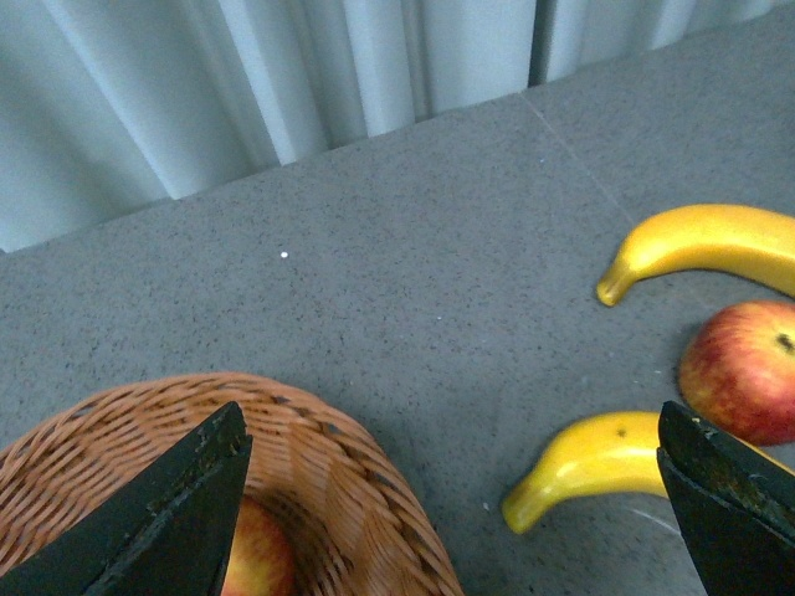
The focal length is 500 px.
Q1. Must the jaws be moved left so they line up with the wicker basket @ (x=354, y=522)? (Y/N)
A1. Y.

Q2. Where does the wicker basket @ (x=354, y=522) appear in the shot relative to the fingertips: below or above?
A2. Below.

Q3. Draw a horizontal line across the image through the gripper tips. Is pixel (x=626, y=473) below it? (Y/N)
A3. Y.

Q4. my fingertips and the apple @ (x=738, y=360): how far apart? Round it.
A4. 19 cm.

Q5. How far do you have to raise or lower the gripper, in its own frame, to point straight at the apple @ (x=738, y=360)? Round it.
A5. Down by 7 cm.

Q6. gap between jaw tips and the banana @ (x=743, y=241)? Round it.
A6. 28 cm.

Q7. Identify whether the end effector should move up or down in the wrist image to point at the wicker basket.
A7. Down.

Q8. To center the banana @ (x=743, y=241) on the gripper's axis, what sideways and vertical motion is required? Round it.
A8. Right by 20 cm, down by 4 cm.

